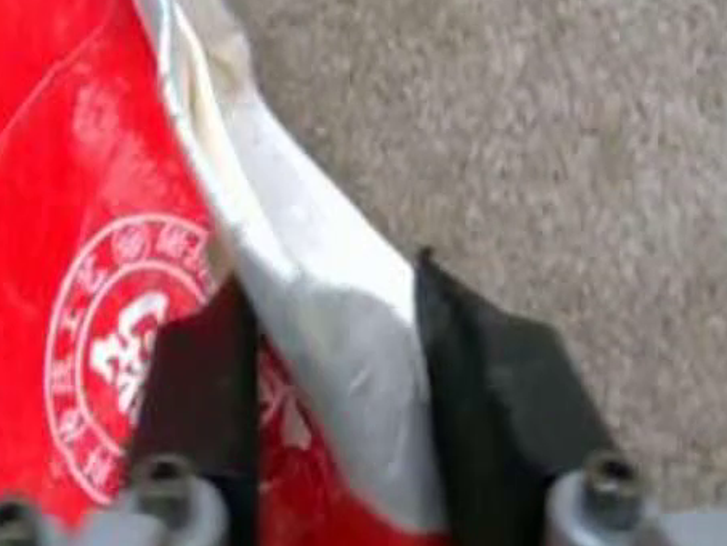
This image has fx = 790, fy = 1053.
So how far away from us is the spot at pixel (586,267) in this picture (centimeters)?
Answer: 15.6 cm
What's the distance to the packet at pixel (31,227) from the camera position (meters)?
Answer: 0.138 m
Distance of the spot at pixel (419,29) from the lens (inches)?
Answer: 7.0 in
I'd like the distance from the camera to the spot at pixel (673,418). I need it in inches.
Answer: 5.7 in
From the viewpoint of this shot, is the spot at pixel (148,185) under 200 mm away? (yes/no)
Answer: yes
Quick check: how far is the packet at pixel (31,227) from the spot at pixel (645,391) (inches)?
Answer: 4.5 in
